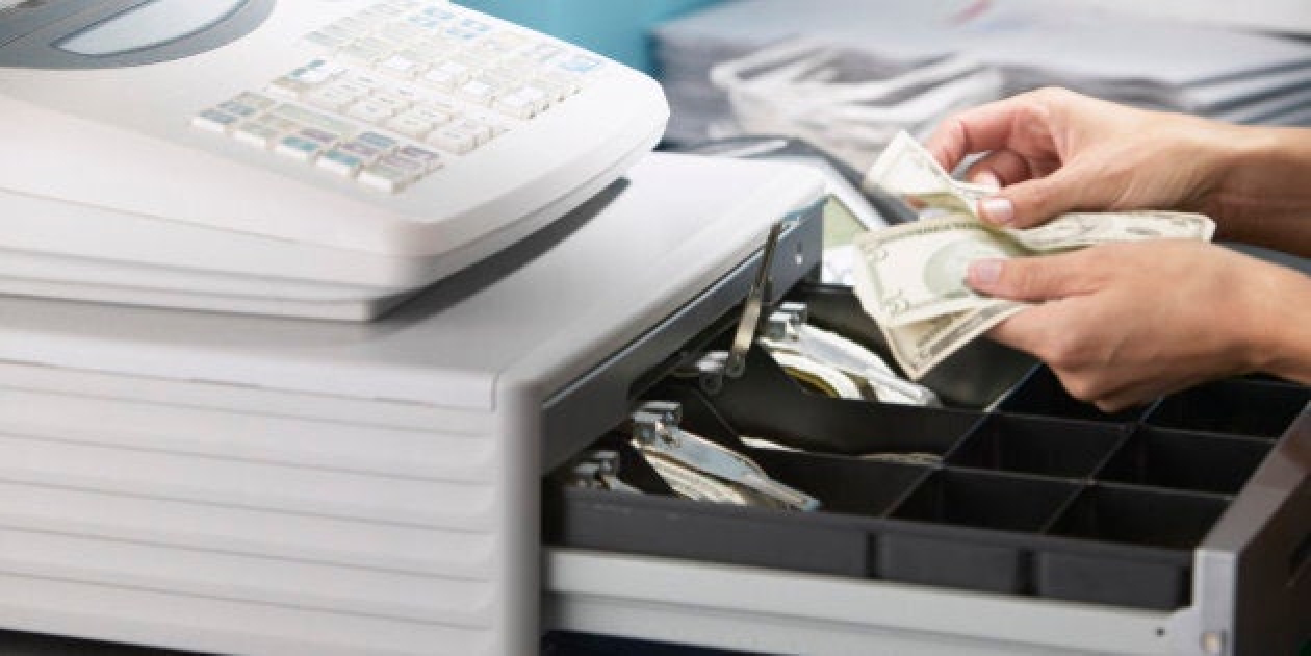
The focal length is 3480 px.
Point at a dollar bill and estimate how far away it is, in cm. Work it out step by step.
Pixel: (954, 242)
Opposite edges: (854, 280), (1207, 217)
Apparent span = √((1207 - 854)² + (280 - 217)²) = 359 px
Actual span ≈ 14.6 cm
Depth = focal length · actual span / apparent span = 3480 · 14.6 / 359 = 141.5 cm
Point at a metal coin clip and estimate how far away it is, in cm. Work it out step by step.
Pixel: (708, 457)
Opposite edges: (631, 417), (816, 509)
Apparent span = √((816 - 631)² + (509 - 417)²) = 207 px
Actual span ≈ 8.0 cm
Depth = focal length · actual span / apparent span = 3480 · 8.0 / 207 = 134.5 cm
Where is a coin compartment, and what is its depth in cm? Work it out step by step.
Pixel: (1037, 446)
Opposite edges: (947, 455), (1124, 438)
Apparent span = √((1124 - 947)² + (455 - 438)²) = 178 px
Actual span ≈ 6.9 cm
Depth = focal length · actual span / apparent span = 3480 · 6.9 / 178 = 134.9 cm
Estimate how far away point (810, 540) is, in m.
1.225
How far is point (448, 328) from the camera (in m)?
1.310
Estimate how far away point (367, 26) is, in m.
1.489
